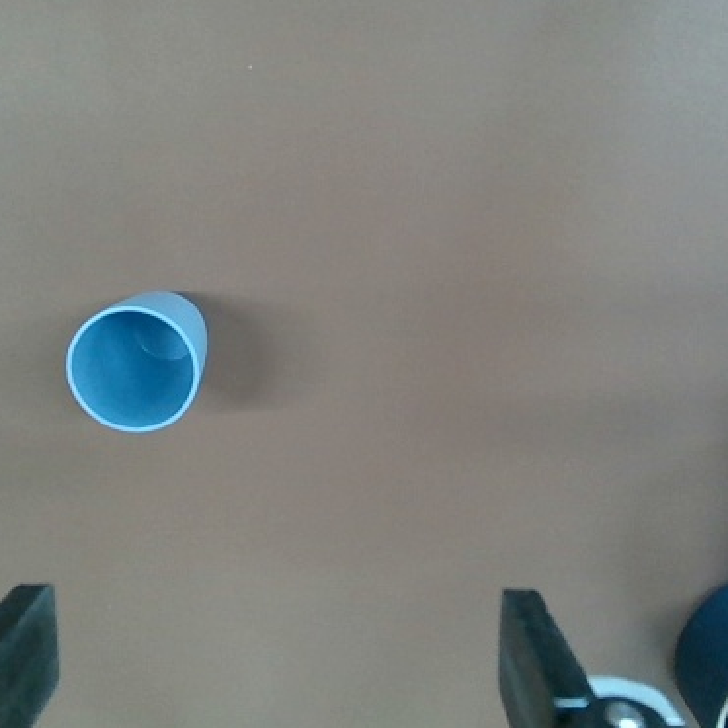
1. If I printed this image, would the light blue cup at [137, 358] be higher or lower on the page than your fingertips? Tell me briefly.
The light blue cup at [137, 358] is higher in the image.
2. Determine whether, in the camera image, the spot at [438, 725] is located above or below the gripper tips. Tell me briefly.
The spot at [438, 725] appears below the gripper tips in the camera image.
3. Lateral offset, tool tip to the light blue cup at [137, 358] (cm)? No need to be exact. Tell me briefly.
Close to 13cm to the left.
